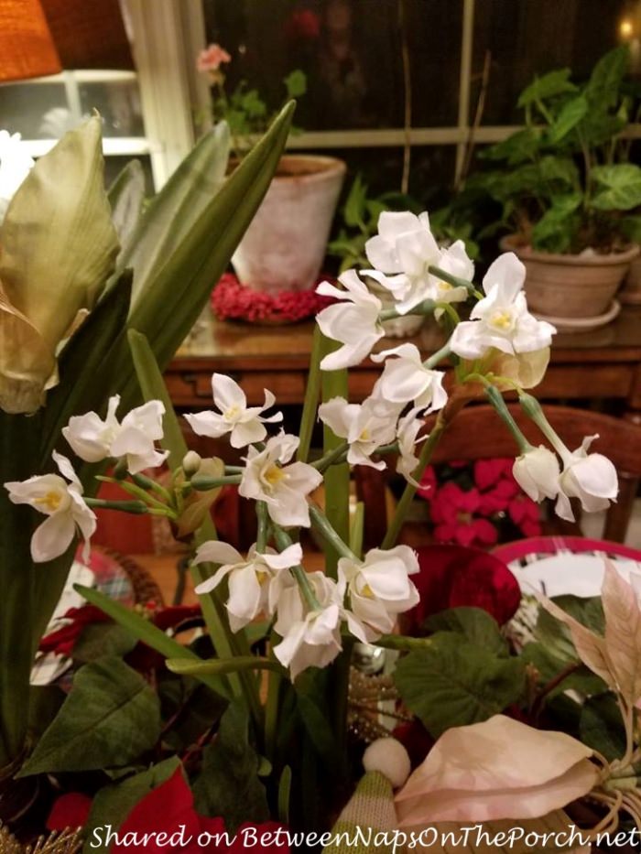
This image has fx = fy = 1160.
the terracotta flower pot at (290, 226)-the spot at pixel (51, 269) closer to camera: The spot at pixel (51, 269)
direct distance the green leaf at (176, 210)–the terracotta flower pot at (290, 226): 0.96m
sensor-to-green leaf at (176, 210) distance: 0.69m
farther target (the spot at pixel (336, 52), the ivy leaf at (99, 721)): The spot at pixel (336, 52)
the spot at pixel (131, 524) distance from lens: 1.37m
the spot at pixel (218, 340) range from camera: 1.67m
